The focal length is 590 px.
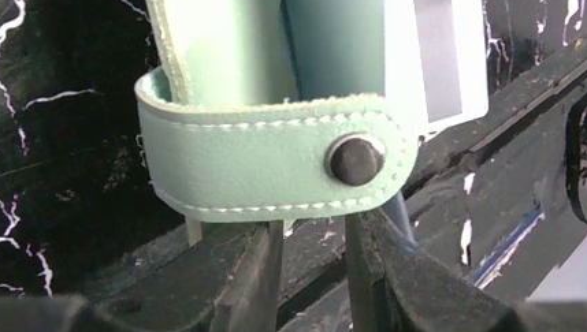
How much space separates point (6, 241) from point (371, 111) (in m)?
0.093

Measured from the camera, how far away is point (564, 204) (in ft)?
1.307

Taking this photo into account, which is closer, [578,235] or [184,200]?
[184,200]

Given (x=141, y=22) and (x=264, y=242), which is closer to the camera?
(x=264, y=242)

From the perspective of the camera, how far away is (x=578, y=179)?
1.285 ft

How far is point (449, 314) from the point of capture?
7.1cm

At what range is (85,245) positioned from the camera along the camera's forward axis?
15.2 centimetres

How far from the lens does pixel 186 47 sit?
4.42 inches

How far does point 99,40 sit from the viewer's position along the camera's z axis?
0.466 ft

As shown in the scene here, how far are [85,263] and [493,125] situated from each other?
0.733ft

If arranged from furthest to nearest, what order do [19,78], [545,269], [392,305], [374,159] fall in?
[545,269] → [19,78] → [374,159] → [392,305]

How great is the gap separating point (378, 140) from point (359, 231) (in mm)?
24

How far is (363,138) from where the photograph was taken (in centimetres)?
9.6

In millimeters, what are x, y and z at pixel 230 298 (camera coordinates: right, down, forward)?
(-8, 18, 82)

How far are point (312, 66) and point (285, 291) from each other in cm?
9.4

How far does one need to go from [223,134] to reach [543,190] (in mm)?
322

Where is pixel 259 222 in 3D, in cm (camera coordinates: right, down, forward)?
(-0.6, 1.0, 11.2)

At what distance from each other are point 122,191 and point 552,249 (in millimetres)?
329

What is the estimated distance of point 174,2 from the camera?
10.8 centimetres

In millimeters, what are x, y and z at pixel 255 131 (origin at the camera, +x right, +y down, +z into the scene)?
(-6, -6, 97)

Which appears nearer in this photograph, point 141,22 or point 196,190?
point 196,190

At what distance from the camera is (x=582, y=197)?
0.407 metres

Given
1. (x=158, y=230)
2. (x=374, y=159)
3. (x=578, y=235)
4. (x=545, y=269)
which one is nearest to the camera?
(x=374, y=159)
